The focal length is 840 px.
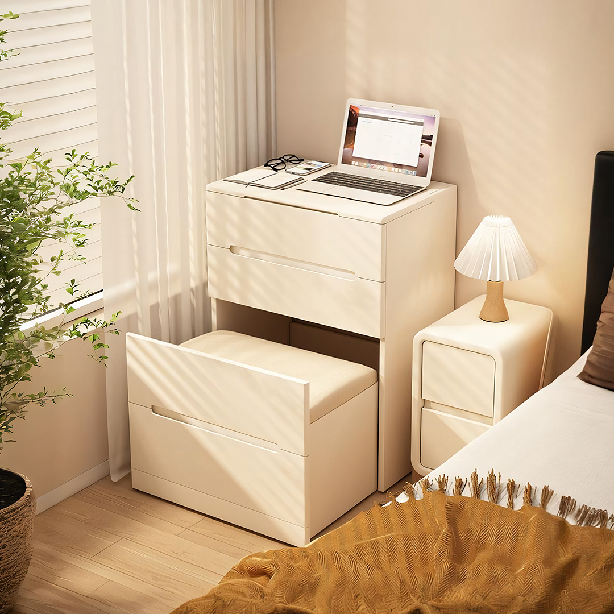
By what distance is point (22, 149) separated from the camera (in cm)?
236

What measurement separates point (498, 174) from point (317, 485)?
3.65ft

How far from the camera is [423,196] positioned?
8.35 ft

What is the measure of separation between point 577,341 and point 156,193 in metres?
1.39

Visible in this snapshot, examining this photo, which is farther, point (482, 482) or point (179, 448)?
point (179, 448)

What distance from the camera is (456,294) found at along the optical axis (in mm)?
2834

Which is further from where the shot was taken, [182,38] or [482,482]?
[182,38]

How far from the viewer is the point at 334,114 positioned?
114 inches

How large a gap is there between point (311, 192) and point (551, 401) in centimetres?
96

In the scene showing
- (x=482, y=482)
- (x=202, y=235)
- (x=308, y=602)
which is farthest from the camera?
(x=202, y=235)

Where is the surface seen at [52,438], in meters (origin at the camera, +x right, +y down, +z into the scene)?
(-0.77, 0.40, 2.54)

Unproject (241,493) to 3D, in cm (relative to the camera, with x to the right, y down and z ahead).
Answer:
(-19, 54, 242)

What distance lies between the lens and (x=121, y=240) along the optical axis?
8.32ft

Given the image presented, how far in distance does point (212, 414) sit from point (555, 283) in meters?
1.13

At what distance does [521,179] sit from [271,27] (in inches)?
40.6

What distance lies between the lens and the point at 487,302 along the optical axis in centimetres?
251

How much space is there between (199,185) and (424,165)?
736 mm

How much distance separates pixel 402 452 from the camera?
269 centimetres

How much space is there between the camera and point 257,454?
2.35m

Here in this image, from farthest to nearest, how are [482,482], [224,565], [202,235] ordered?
[202,235]
[224,565]
[482,482]

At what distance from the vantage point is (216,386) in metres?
2.37

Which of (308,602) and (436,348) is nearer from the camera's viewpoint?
(308,602)

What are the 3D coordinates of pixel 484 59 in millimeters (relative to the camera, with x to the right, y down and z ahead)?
(539, -754, 2557)
